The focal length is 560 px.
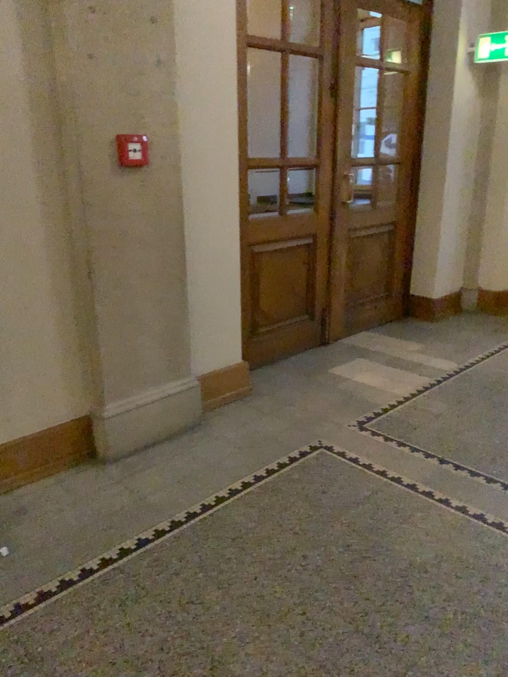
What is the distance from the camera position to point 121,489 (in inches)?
101

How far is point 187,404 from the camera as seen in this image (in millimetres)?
3119

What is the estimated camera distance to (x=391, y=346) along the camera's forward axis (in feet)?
14.5

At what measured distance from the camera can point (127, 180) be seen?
2590mm

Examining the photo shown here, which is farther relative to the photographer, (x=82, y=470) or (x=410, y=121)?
(x=410, y=121)

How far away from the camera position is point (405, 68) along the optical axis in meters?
4.57

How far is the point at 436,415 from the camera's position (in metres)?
3.30

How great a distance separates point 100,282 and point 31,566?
123cm

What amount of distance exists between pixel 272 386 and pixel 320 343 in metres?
0.92

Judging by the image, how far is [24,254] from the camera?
2.43 metres

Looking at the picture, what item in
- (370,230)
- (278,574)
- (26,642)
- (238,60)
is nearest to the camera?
(26,642)

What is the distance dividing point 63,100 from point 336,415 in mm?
2161

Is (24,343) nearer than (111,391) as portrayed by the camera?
Yes

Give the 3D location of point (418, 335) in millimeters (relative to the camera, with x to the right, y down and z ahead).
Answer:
(1384, 40, 4688)

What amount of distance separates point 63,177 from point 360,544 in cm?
199

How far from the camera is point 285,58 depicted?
11.9ft

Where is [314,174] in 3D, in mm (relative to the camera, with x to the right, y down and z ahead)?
(448, -1133, 4047)

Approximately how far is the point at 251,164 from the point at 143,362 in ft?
5.11

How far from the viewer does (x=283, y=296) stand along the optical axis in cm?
410

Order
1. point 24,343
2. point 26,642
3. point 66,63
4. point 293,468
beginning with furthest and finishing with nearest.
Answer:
point 293,468 → point 24,343 → point 66,63 → point 26,642

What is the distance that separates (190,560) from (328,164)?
2.99 meters

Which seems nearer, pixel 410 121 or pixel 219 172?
pixel 219 172

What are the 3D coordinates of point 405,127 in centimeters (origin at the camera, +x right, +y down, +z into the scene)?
(129, -173, 475)
